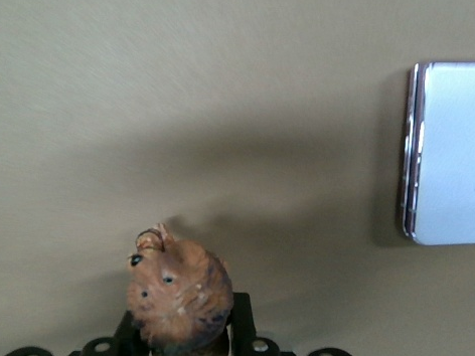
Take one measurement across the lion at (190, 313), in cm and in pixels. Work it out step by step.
Real size ≈ 3.2 cm
Edge pixels: (131, 313), (229, 313)
Size in pixels = 229 − 131 = 98 px
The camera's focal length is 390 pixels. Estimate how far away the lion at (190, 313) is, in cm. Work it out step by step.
Depth = focal length × real size / size in pixels = 390 × 3.2 / 98 = 12.7 cm
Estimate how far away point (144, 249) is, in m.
0.13
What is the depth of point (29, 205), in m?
0.19
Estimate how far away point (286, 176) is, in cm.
18.8
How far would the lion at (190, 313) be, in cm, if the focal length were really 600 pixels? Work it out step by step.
Depth = focal length × real size / size in pixels = 600 × 3.2 / 98 = 19.6 cm
